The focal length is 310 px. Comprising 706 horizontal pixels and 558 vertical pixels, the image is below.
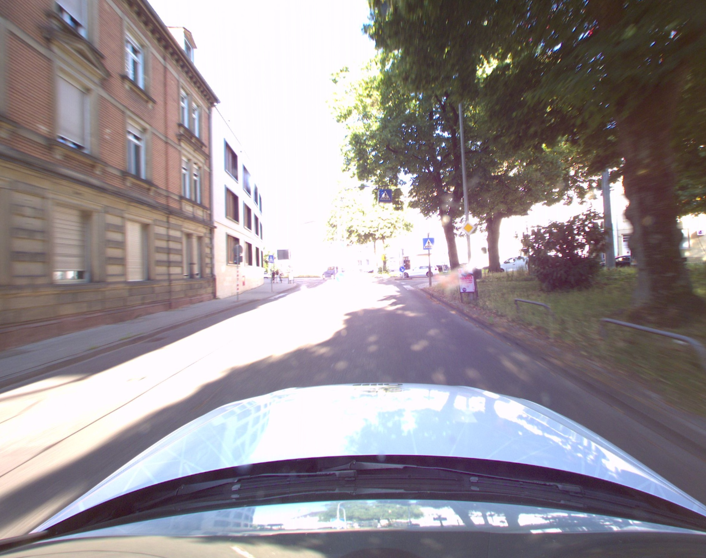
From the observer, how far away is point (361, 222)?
141 feet

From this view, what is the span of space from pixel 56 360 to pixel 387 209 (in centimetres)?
4029

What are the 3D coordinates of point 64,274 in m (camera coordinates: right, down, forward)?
(-8.07, -0.16, 9.40)

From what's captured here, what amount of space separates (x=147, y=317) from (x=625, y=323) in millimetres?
13447

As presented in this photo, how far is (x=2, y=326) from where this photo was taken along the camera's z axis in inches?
294

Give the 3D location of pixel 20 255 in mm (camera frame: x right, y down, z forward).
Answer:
(-7668, -568, 7807)

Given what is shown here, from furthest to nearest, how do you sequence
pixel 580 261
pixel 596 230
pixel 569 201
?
1. pixel 569 201
2. pixel 580 261
3. pixel 596 230

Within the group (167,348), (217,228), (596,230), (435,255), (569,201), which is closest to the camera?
(167,348)

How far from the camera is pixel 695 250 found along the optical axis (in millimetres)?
32601

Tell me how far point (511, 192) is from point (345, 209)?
35.3 meters

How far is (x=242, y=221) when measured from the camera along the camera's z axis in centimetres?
2447

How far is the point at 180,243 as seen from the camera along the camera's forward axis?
48.7 ft

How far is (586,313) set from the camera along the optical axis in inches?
247

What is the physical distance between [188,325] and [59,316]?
9.83ft

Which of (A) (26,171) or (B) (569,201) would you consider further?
(B) (569,201)

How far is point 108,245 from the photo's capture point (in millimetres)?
10536

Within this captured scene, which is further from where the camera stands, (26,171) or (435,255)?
(435,255)

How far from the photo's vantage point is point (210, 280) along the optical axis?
1776 centimetres

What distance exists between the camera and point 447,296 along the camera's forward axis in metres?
13.0

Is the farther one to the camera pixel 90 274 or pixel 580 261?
pixel 90 274

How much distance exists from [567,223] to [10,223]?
47.7 ft

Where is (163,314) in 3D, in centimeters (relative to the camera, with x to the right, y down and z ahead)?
(-700, 130, 1230)

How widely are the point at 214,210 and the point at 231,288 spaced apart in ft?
17.3
